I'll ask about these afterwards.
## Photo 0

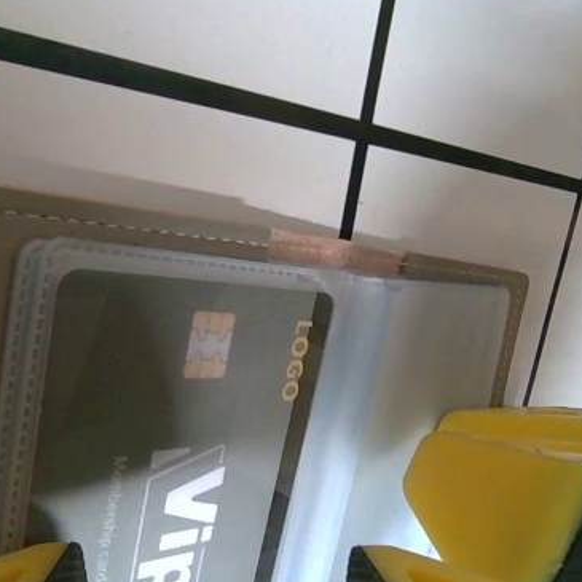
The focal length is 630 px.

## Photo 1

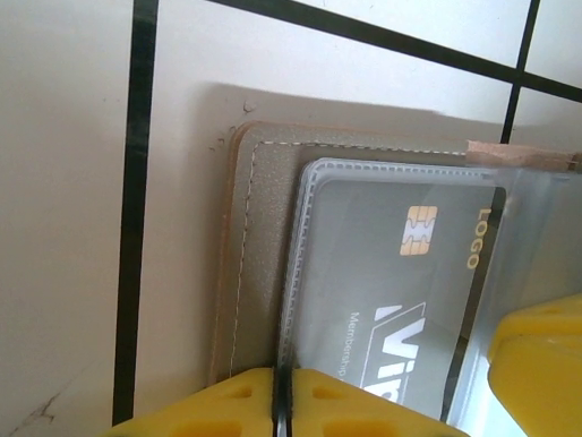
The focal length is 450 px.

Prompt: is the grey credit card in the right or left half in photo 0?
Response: Left.

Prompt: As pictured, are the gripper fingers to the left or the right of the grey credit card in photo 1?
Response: Left.

